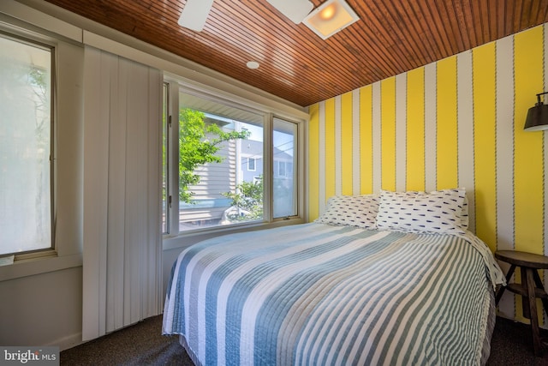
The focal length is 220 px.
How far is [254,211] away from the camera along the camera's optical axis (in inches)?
118

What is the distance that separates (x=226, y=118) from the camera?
8.89 feet

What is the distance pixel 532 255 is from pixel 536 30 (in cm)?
178

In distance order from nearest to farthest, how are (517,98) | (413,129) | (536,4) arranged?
(536,4) < (517,98) < (413,129)

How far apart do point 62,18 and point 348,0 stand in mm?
1976

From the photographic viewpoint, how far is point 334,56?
7.06ft

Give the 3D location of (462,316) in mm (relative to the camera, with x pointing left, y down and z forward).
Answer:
(-746, 528, 887)

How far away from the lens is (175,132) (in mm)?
2156

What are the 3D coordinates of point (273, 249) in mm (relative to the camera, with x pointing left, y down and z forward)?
(3, 418, 1422)

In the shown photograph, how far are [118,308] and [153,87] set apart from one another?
178cm

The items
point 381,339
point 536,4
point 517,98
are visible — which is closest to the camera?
point 381,339

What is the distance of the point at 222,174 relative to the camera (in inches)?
104

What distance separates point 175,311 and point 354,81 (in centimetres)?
287

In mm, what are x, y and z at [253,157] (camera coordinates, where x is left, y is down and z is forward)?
(267, -341, 2980)

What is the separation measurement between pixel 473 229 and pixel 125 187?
305cm

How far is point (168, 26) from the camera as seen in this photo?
5.71 ft

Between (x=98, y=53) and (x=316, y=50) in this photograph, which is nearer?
(x=98, y=53)

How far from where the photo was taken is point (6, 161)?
4.73 ft

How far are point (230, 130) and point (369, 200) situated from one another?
1.82 meters

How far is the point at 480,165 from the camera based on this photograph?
204 cm

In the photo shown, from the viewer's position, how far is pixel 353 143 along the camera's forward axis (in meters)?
2.92

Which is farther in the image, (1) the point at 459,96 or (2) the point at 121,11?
(1) the point at 459,96

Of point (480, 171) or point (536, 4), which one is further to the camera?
point (480, 171)
